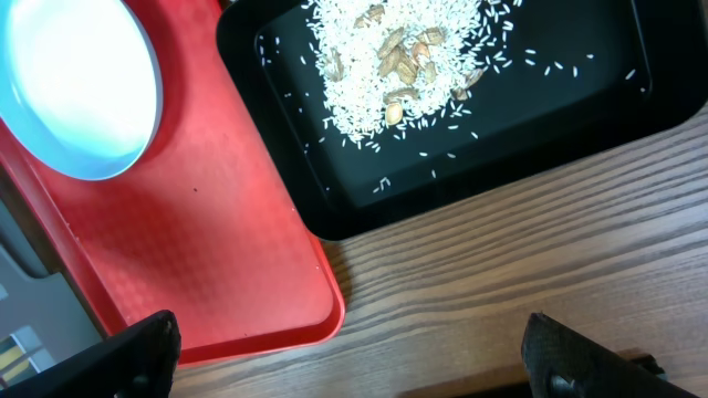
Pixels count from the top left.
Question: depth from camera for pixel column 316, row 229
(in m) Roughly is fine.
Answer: ~0.29 m

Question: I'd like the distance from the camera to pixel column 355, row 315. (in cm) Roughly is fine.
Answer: ~35 cm

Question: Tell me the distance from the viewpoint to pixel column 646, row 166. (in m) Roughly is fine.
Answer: ~0.25 m

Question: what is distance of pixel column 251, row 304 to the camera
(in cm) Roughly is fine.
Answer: ~37 cm

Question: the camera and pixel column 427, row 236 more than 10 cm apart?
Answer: Yes

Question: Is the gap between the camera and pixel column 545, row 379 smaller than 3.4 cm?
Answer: No

